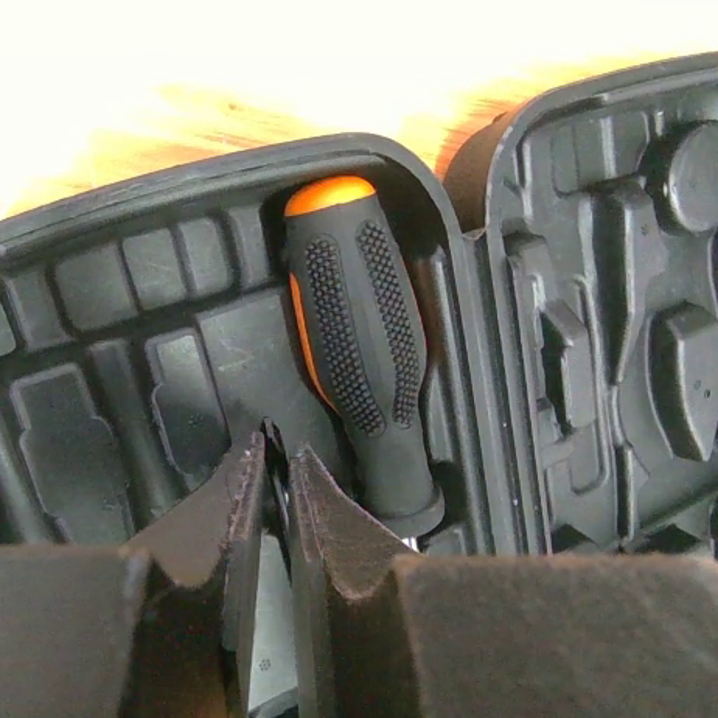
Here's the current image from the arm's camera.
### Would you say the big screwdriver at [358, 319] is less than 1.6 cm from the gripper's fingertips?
no

